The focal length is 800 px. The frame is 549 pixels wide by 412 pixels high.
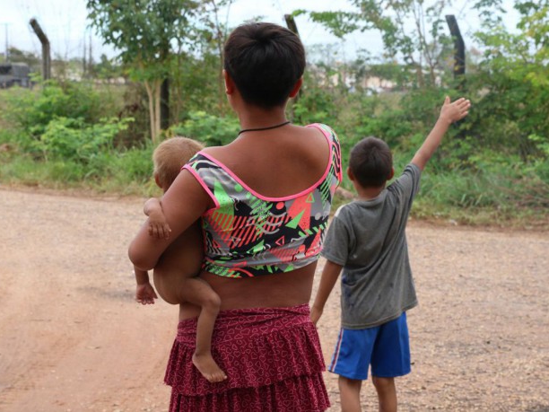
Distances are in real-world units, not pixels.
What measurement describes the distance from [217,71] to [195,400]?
31.4 ft

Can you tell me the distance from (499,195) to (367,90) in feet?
7.76

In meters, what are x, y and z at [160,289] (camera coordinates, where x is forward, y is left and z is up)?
(2.02, 0.29, -0.21)

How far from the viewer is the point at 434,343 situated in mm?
4858

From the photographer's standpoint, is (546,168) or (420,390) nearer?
(420,390)

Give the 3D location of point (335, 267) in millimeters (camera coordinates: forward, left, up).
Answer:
(3112, -238, -240)

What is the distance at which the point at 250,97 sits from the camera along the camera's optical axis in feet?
6.22

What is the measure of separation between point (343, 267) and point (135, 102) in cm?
931

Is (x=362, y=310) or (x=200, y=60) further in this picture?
(x=200, y=60)

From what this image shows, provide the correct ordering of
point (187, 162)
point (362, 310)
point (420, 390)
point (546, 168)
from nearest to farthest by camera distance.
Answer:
point (187, 162), point (362, 310), point (420, 390), point (546, 168)

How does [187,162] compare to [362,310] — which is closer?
[187,162]

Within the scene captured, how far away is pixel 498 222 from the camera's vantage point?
28.1 ft

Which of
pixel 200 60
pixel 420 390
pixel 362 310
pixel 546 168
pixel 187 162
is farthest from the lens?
pixel 200 60

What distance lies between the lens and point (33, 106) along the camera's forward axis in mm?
11758

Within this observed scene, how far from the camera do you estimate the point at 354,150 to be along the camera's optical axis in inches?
126

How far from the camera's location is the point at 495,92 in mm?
9928

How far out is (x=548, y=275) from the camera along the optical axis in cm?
653

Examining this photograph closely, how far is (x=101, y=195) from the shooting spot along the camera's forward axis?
9987 millimetres

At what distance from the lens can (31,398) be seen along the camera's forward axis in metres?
3.96

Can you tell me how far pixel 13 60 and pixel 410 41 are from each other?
78.8 feet

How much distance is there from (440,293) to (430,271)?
67 centimetres

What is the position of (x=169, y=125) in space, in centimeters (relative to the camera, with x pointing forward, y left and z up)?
(1165, 152, 117)

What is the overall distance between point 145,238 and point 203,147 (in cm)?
35
